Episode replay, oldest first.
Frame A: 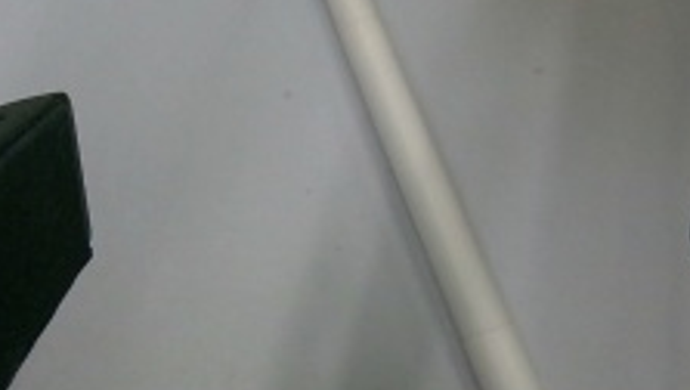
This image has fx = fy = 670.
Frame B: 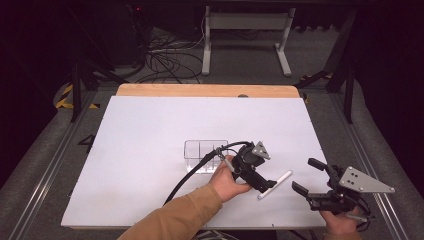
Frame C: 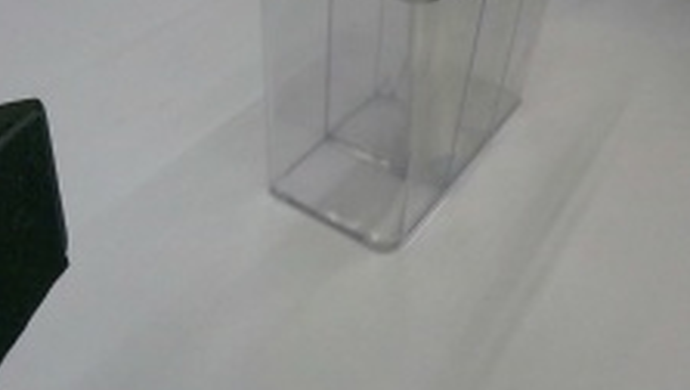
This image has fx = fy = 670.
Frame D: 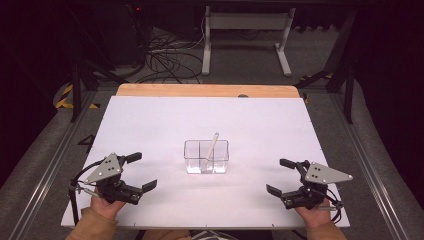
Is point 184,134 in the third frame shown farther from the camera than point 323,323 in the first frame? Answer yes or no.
yes
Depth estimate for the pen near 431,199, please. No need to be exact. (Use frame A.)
7 inches
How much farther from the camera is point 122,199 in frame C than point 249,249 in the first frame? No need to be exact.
4 inches
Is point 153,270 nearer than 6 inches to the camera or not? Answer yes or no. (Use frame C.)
no
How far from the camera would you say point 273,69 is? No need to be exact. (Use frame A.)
8 inches
